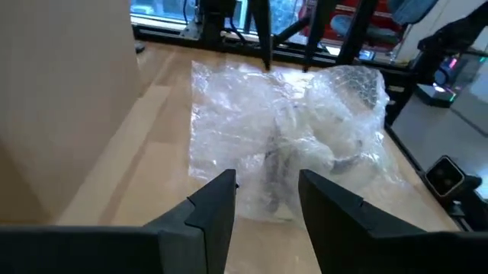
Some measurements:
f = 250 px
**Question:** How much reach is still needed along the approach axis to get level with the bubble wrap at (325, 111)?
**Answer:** 140 millimetres

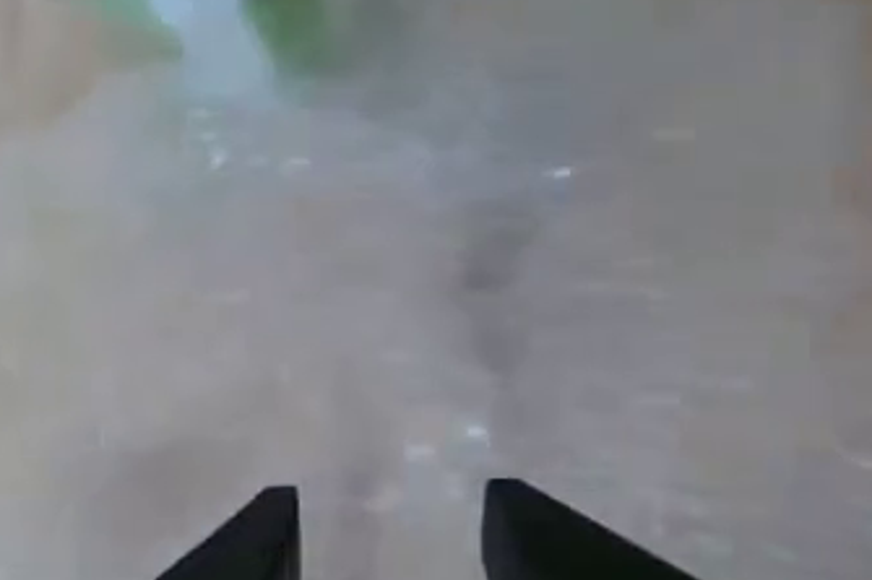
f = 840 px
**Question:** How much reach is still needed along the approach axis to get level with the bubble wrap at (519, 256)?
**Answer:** 83 millimetres

